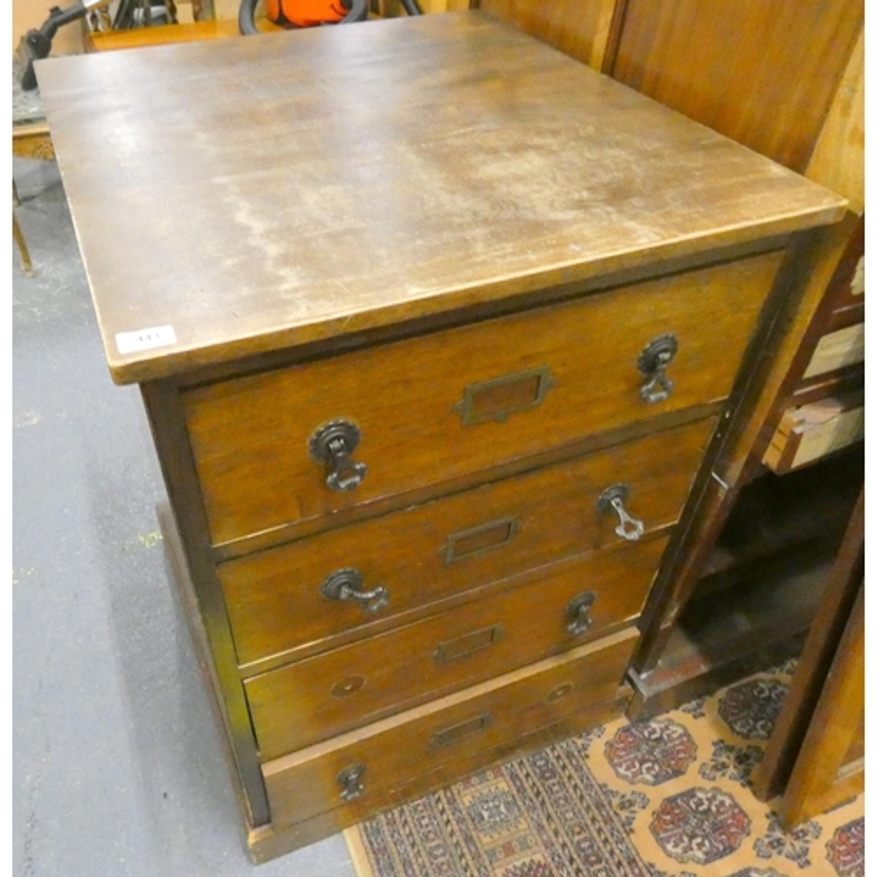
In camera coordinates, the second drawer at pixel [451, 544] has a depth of 40 in.
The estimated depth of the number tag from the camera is 30 in.
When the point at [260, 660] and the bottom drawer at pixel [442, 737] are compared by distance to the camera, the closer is the point at [260, 660].
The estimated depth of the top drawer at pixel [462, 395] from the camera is 35 in.
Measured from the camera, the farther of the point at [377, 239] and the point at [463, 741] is the point at [463, 741].
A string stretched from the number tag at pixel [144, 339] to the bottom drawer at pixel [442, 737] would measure 24 in.
